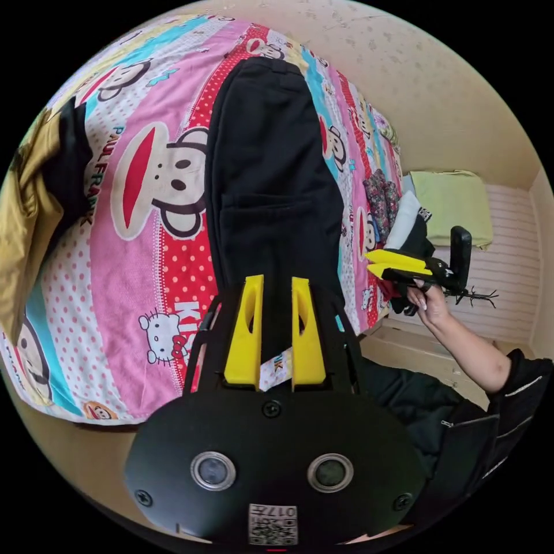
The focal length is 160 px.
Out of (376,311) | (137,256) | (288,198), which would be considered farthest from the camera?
(376,311)

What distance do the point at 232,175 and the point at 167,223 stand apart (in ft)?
0.520

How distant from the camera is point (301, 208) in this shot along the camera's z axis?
38.1cm

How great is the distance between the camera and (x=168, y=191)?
234mm

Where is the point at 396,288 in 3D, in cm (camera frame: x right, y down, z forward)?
(67.2, 3.2, 80.0)

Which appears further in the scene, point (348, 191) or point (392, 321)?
point (392, 321)

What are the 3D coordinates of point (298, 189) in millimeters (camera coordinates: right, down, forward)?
(48, -242, 379)

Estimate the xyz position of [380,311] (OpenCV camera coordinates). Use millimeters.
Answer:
(605, 172, 866)

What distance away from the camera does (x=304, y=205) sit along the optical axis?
388mm

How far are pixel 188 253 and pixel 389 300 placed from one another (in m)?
1.221

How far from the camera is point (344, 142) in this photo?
0.562 m

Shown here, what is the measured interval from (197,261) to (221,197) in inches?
5.13

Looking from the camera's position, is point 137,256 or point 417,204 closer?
point 137,256

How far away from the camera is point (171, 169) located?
0.739 ft

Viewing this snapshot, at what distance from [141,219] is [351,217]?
0.724 m

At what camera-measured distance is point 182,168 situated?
238 mm

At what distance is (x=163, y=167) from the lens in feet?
0.704

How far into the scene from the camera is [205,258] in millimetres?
296

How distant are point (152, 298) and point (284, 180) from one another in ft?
1.265

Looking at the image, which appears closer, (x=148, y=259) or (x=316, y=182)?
(x=148, y=259)

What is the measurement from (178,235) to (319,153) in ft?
1.442

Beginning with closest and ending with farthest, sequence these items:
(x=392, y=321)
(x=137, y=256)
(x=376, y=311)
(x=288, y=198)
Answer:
(x=137, y=256) → (x=288, y=198) → (x=376, y=311) → (x=392, y=321)

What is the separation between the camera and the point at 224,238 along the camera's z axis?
288 millimetres
